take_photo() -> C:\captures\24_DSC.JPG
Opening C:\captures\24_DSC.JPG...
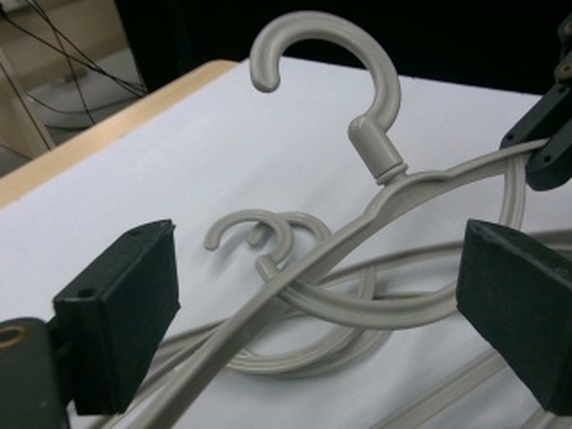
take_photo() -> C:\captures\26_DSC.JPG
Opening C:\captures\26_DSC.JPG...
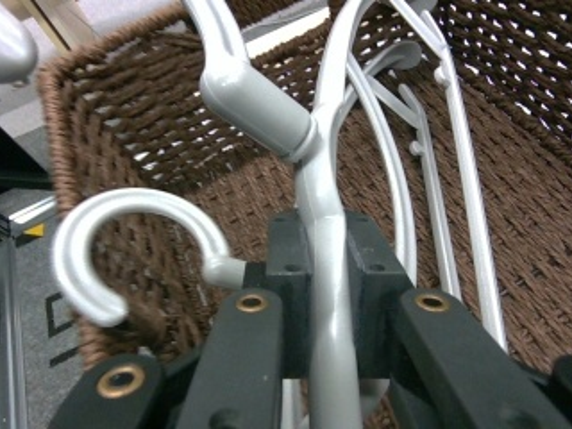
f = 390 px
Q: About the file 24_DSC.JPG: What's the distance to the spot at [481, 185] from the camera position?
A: From the lens, the spot at [481, 185] is about 332 mm away.
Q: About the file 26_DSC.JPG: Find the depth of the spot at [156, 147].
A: Seen from the camera, the spot at [156, 147] lies at a depth of 256 mm.
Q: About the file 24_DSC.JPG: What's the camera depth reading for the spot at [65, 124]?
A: Relative to the camera, the spot at [65, 124] sits at a depth of 1815 mm.
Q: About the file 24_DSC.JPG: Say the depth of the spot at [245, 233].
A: Looking through the camera, the spot at [245, 233] is about 315 mm away.
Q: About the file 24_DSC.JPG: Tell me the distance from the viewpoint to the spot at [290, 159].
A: Looking through the camera, the spot at [290, 159] is about 387 mm away.
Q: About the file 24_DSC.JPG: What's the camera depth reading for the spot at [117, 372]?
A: The camera depth at the spot at [117, 372] is 69 mm.
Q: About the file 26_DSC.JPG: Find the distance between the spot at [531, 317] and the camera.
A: Along the camera's viewing axis, the spot at [531, 317] is 197 mm out.
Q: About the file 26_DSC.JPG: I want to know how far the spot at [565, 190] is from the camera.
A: The camera depth at the spot at [565, 190] is 227 mm.
